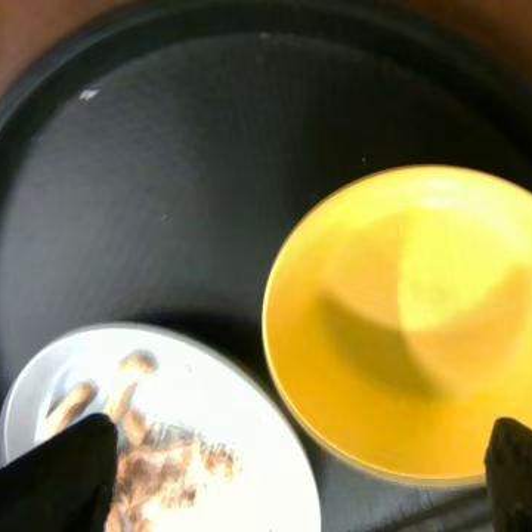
Prompt: by how far is the black tray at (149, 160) above or below the gripper axis in the wrist cam image
Use cm. Round it.
Response: up 2 cm

Prompt: State the lateral offset of the bowl at (439, 315) with respect to the gripper tips.
1: right 6 cm
2: left 6 cm
Response: 1

Prompt: Quick one: lateral offset from the jaws to the black tray?
1: right 7 cm
2: left 7 cm
Response: 2

Prompt: What's the camera's distance to the bowl at (439, 315)?
1: 21 cm
2: 10 cm
Response: 1

